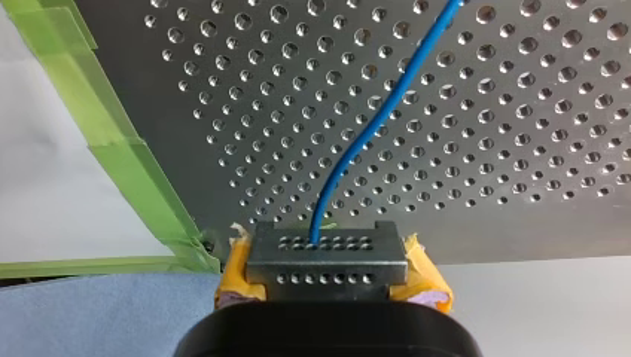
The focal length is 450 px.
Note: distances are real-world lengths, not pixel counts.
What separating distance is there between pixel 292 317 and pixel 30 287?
48.8cm

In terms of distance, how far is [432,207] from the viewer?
12.48 inches

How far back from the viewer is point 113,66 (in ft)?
0.874

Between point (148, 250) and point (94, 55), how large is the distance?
0.644 feet

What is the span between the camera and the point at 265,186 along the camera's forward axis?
1.059 ft

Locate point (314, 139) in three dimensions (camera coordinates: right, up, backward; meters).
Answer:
(-0.002, 0.034, -0.288)

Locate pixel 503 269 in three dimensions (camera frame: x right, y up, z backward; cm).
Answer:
(15.2, -6.5, -36.8)

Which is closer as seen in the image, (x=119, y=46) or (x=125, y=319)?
(x=119, y=46)

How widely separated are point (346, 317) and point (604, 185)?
10.47 inches

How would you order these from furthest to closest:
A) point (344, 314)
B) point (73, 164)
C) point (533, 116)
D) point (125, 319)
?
point (125, 319)
point (73, 164)
point (533, 116)
point (344, 314)

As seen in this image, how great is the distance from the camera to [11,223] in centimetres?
40.3

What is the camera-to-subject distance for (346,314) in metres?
0.087

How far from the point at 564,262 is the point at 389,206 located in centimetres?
15.3

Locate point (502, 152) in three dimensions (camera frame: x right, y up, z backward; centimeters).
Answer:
(11.5, 2.4, -28.0)

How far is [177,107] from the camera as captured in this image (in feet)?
0.927

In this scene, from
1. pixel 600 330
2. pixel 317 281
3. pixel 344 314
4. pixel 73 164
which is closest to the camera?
pixel 344 314

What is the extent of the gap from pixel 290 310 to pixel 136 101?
238mm

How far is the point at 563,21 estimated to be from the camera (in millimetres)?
218

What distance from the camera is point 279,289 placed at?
119 mm

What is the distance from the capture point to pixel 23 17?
251 mm

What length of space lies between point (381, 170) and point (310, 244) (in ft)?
0.604

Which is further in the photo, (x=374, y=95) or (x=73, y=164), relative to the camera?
(x=73, y=164)

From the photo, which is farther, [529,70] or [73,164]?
[73,164]
